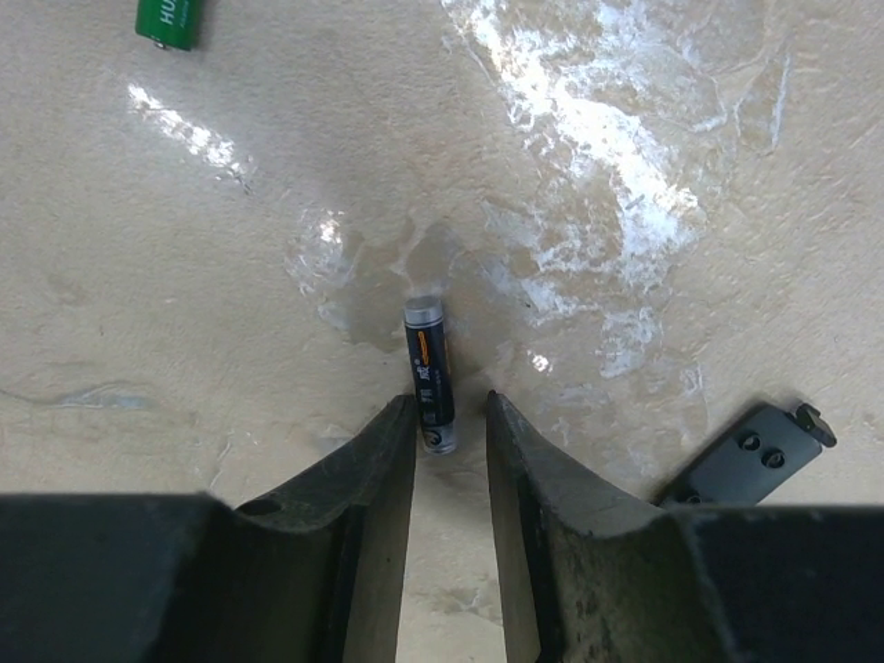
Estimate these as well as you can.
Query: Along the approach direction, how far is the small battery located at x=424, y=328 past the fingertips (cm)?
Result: 0.6 centimetres
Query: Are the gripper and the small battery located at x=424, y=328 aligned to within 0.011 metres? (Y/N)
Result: N
